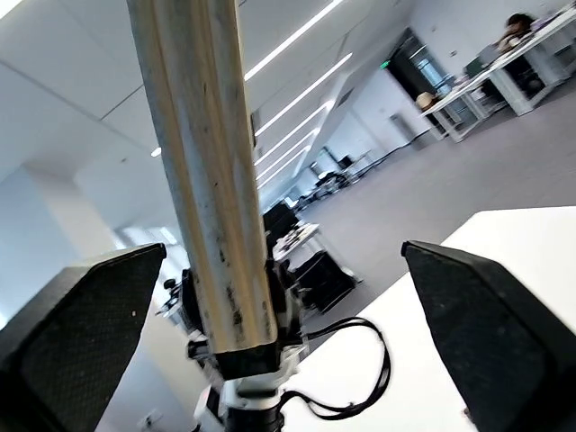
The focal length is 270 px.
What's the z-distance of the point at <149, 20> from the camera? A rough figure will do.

0.11 m.

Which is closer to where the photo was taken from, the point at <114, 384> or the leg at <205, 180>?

The point at <114, 384>.

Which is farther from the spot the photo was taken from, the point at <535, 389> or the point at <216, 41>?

The point at <216, 41>.

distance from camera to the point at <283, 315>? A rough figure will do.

0.22 m.

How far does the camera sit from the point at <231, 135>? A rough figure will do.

0.14 m.

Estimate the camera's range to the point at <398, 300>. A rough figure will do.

0.62 m.

